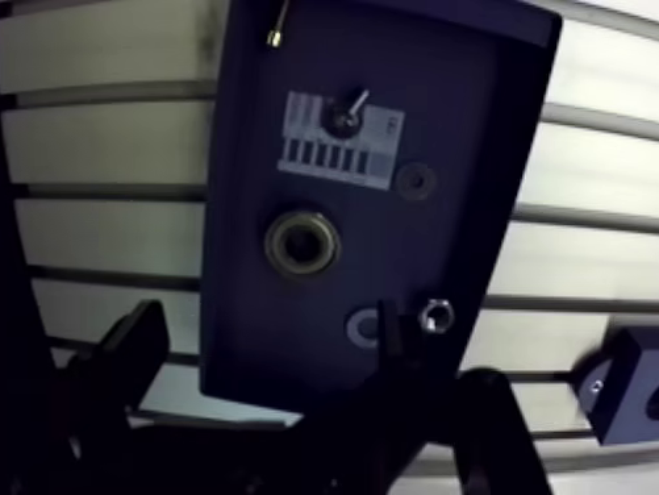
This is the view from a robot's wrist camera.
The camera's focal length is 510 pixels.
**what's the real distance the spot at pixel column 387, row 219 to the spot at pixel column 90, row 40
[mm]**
167 mm

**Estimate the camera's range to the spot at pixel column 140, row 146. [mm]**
228 mm

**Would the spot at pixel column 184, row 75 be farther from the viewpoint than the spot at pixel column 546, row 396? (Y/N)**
N

